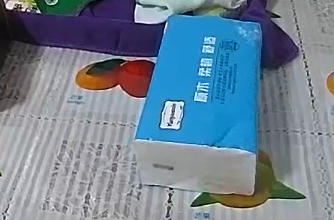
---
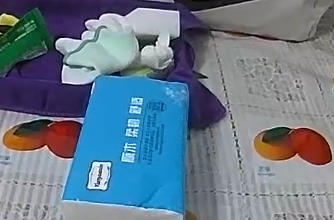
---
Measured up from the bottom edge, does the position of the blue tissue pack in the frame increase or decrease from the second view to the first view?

Increase

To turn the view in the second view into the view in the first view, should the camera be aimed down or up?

Down

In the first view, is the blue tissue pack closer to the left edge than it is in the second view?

No

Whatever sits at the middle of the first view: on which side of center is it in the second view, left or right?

Left

